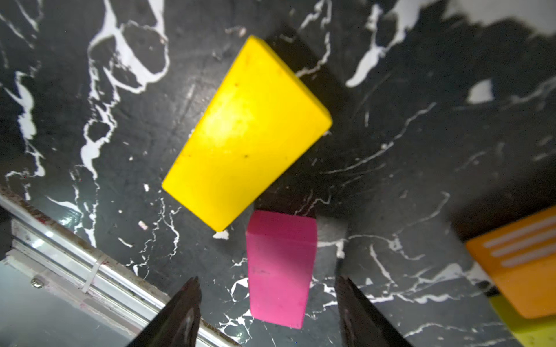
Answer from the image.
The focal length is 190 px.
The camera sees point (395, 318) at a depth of 4.2 in.
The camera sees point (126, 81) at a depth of 3.0 in.
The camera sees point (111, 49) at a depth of 2.8 in.
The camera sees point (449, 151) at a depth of 2.5 in.
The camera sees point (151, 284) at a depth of 5.7 in.
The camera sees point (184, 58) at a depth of 2.6 in.
